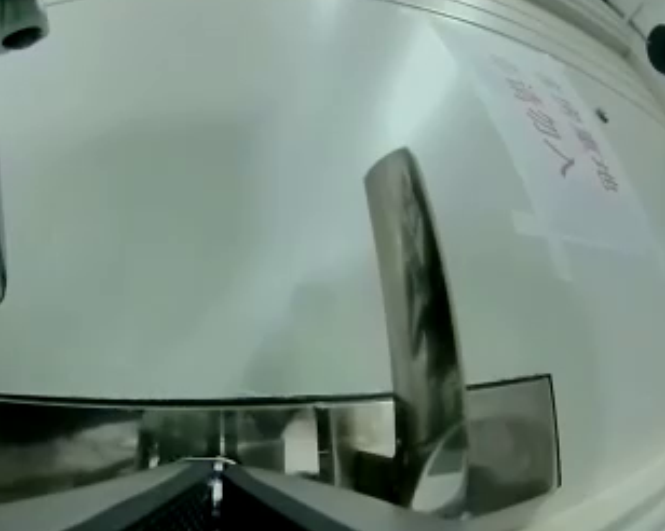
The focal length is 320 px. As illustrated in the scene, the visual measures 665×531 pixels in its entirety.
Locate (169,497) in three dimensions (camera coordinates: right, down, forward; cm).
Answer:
(-4.1, 6.4, 6.8)

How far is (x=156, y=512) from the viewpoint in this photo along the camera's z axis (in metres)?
0.061

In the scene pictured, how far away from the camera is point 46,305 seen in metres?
0.124

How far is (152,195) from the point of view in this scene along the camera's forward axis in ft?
0.556

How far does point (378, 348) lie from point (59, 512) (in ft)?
0.502

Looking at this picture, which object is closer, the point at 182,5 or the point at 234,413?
the point at 234,413

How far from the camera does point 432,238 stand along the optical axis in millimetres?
114

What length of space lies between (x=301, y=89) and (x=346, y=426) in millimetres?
234

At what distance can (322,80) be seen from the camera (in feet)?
0.835

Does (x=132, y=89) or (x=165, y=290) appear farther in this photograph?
(x=132, y=89)

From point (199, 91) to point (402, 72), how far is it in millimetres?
183

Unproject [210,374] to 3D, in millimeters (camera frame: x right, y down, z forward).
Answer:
(-56, 51, 139)

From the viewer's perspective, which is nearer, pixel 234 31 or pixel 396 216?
pixel 396 216

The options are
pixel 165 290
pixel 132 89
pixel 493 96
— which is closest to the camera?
pixel 165 290

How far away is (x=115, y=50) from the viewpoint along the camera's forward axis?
0.723 feet

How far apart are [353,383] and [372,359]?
0.65 inches

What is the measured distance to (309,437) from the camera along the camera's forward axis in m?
0.130

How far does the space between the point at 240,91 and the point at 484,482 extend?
29.3 cm

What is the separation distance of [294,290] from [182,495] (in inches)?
4.46

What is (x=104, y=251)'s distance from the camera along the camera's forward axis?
0.147m

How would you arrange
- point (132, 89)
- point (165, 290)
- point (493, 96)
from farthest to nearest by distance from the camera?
point (493, 96) → point (132, 89) → point (165, 290)

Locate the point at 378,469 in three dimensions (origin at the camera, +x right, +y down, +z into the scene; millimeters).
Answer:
(21, 74, 110)

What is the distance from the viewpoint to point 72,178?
0.522 feet
